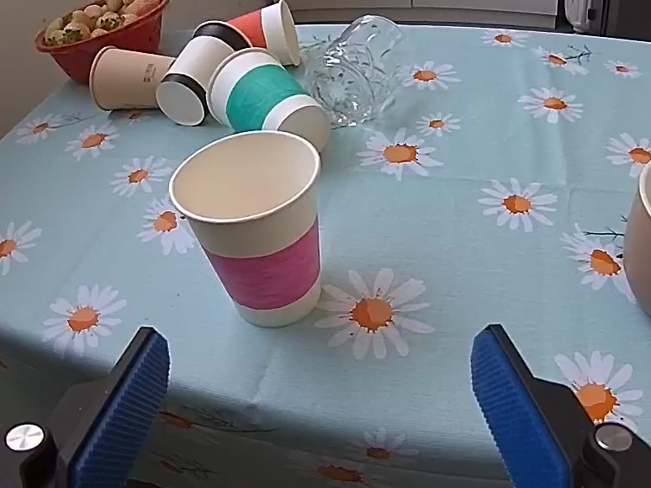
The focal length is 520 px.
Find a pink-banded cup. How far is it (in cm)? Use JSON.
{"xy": [258, 226], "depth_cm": 23.3}
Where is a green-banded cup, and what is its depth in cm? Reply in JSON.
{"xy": [262, 92], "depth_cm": 39.2}
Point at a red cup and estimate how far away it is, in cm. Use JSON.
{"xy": [267, 30], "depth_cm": 51.0}
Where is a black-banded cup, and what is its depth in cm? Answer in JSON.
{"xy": [192, 76], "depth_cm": 45.5}
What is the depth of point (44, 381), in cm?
33.0
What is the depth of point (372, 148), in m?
0.418
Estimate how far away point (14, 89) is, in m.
0.832
